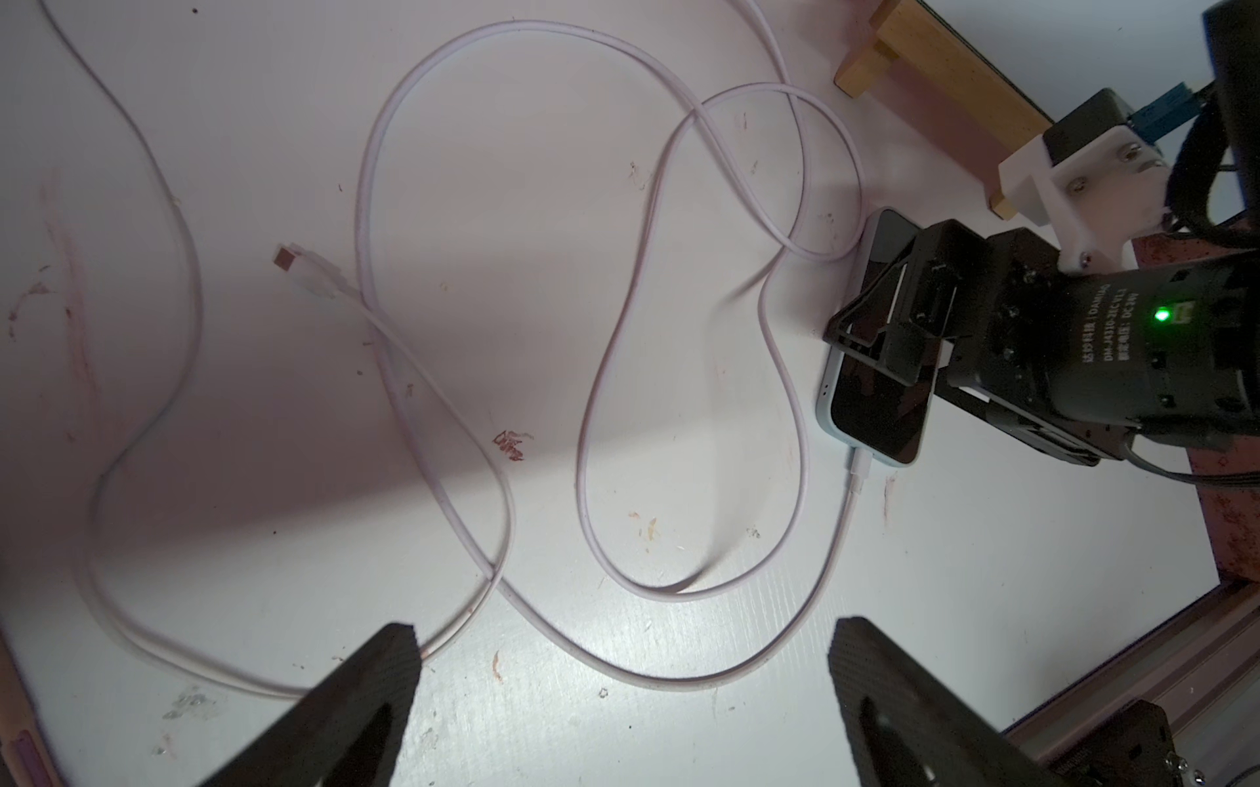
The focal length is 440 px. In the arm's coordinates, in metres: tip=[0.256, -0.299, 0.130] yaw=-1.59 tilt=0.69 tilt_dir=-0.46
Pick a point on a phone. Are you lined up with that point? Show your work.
Phone: pixel (873, 411)
Where the gripper would land, going straight down: (541, 541)
Error right in the picture ≈ 0.198 m
Error up in the picture ≈ 0.061 m
Picture right, in the arm's axes = (cos(yaw), sin(yaw)) = (cos(-1.59), sin(-1.59)) = (-0.019, -1.000)
Picture up, in the arm's axes = (-sin(yaw), cos(yaw)) = (1.000, -0.019)
Move = error right × picture right + error up × picture up = 0.198 × (-0.019, -1.000) + 0.061 × (1.000, -0.019) = (0.057, -0.199) m
Target = tip + move = (0.256, -0.299) + (0.057, -0.199) = (0.313, -0.498) m
Distance to move = √(0.057² + (-0.199)²) = 0.207 m
Lined up (within 0.02 m)? 0.207 ≥ 0.02, so no
